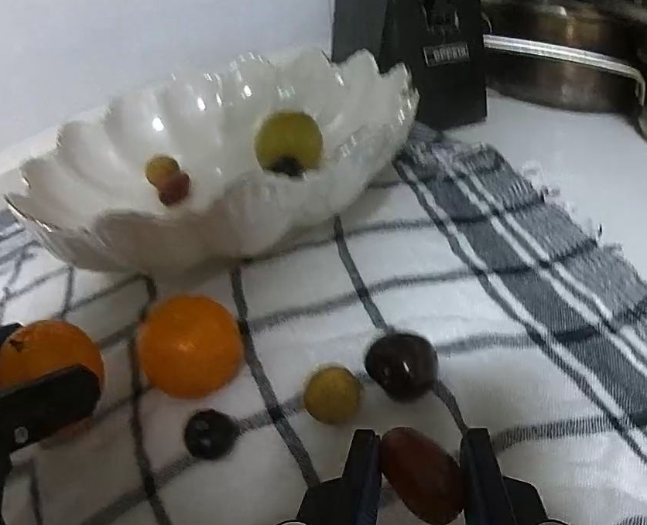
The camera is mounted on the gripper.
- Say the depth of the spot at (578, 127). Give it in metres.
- Estimated at 0.385 m.
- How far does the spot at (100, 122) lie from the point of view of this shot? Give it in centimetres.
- Somewhere near 37.8 cm.
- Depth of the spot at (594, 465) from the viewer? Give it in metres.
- 0.142 m, roughly.
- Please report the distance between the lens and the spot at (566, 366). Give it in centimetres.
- I'd estimate 18.2 cm.
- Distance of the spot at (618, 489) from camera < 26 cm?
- yes
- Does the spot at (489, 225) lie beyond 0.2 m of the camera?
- yes
